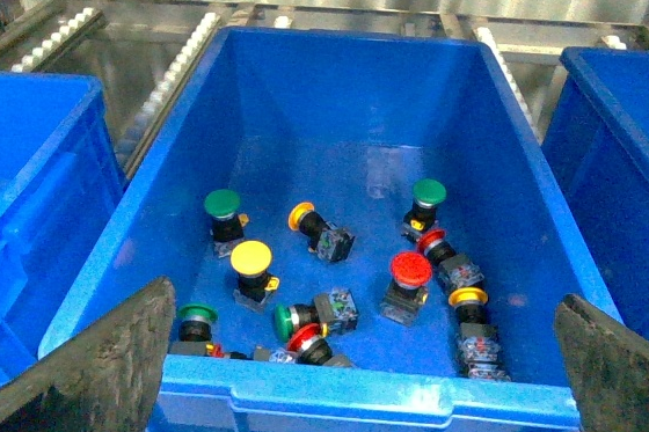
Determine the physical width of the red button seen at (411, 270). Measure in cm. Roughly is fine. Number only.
4
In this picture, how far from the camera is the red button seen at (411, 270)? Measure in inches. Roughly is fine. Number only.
17
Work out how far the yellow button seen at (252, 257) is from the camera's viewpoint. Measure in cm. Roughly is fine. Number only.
45
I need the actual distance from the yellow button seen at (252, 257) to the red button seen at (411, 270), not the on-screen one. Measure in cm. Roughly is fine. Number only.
15
